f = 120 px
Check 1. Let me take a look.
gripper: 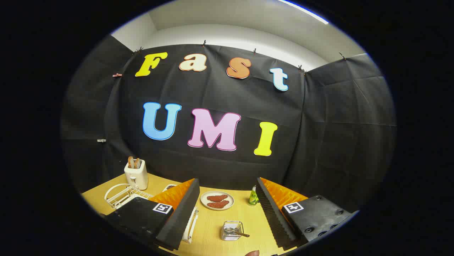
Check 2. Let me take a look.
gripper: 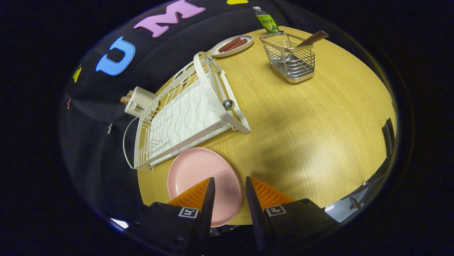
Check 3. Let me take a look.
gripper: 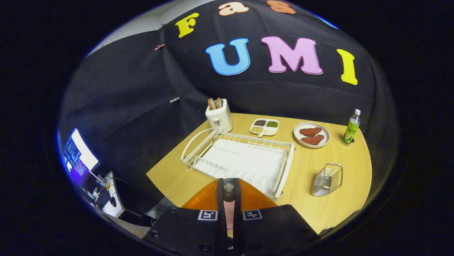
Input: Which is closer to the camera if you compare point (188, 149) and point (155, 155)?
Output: Point (188, 149).
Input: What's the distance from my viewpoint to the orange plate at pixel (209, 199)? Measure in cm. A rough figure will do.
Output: 9 cm.
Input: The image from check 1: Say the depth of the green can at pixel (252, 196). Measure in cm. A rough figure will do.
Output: 55 cm.
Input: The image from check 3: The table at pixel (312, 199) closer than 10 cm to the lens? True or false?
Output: False.
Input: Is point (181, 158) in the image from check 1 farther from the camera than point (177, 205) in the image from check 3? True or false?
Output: True.
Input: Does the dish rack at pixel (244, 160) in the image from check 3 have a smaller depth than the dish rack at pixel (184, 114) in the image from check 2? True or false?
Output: False.
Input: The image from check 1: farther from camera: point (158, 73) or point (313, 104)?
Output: Point (313, 104).
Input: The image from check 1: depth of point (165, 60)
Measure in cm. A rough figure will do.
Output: 69 cm.
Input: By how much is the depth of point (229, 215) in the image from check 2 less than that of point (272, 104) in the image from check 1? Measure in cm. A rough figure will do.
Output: 68 cm.
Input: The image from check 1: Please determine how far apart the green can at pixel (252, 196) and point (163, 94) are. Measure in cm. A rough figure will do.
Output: 97 cm.
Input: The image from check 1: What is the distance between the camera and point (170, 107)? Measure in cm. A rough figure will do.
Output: 73 cm.
